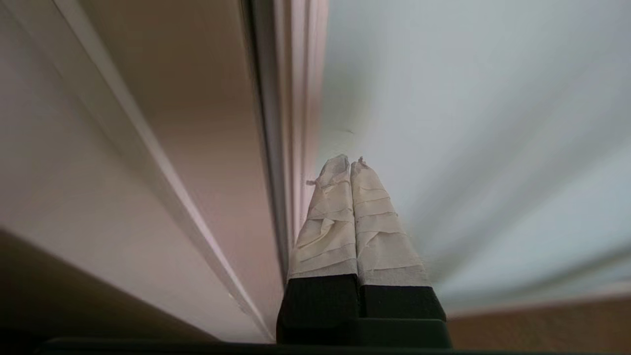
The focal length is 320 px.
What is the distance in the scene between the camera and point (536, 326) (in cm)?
97.6
